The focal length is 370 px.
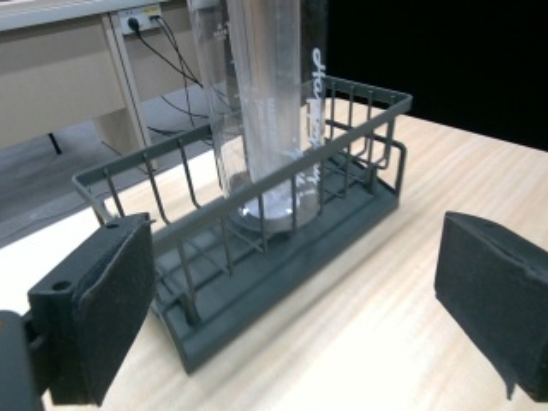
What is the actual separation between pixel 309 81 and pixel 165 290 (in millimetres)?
159

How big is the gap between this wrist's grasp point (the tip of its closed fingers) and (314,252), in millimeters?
174

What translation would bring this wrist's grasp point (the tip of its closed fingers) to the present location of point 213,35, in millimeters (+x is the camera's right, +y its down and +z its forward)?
(-38, -92, 69)

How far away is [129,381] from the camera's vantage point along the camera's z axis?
0.223 meters

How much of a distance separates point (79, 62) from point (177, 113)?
0.687 m

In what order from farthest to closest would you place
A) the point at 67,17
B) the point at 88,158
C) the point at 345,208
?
the point at 88,158 → the point at 67,17 → the point at 345,208

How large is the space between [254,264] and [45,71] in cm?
140.0

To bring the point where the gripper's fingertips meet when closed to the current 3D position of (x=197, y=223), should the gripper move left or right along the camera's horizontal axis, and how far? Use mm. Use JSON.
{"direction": "left", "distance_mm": 45}

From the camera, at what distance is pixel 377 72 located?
818mm

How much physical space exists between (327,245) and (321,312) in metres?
0.054

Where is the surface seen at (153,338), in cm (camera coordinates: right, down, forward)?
(-8.1, 8.9, 24.8)

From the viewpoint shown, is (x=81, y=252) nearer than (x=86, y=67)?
Yes

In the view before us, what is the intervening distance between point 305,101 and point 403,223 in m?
0.174

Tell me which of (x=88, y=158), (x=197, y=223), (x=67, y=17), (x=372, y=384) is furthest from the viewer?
(x=88, y=158)

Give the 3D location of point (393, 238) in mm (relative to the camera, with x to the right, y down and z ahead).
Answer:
(100, 28, 314)

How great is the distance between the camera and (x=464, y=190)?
0.364 metres

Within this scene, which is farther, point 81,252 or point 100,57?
point 100,57

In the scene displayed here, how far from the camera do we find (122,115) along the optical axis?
160.9 cm

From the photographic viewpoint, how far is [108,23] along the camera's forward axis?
135.4 cm

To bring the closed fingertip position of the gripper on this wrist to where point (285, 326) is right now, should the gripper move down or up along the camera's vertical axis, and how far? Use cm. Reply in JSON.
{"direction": "down", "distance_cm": 7.4}

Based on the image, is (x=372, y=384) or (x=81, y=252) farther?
(x=372, y=384)

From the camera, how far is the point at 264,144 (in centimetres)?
20.8

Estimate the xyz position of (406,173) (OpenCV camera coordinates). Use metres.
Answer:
(0.140, -0.033, 0.395)

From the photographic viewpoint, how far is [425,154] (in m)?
0.425

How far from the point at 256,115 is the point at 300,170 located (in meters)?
0.044

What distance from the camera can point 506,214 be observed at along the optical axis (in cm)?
33.1

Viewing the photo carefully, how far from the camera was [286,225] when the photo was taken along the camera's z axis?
0.810 ft
